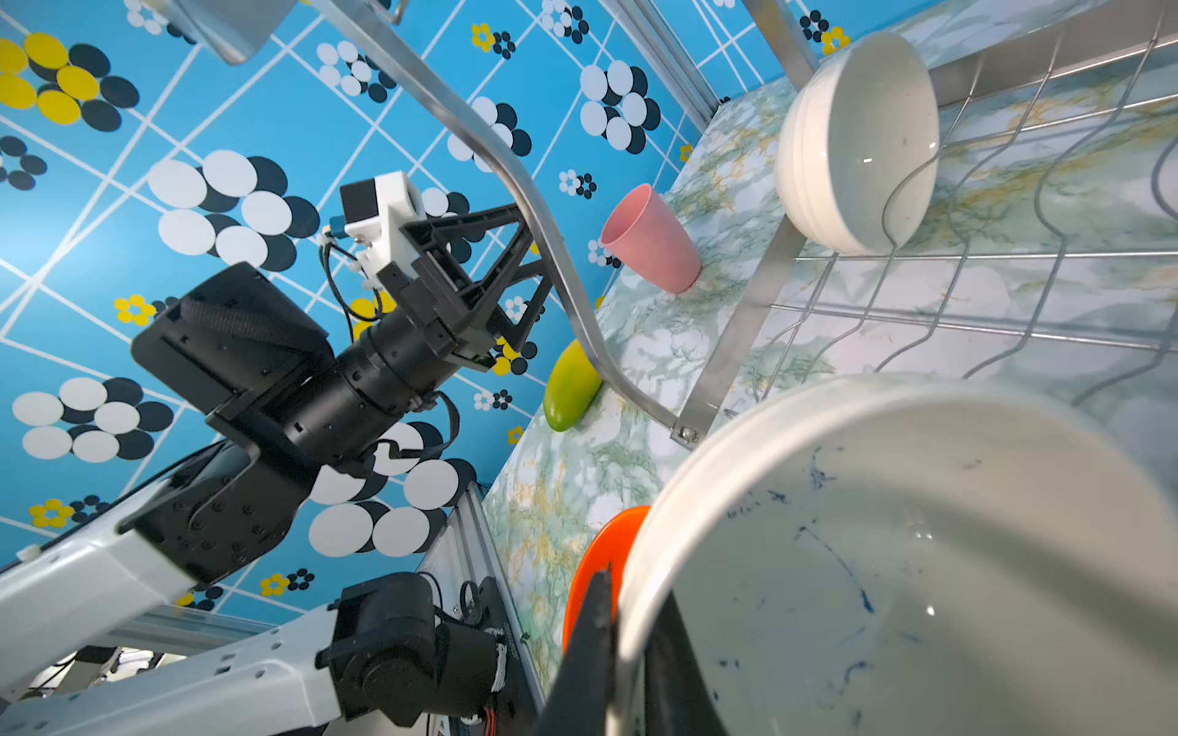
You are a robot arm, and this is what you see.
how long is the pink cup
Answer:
4.8 inches
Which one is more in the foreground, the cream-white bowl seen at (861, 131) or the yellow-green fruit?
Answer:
the cream-white bowl
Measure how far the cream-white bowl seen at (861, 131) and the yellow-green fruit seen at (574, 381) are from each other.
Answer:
13.7 inches
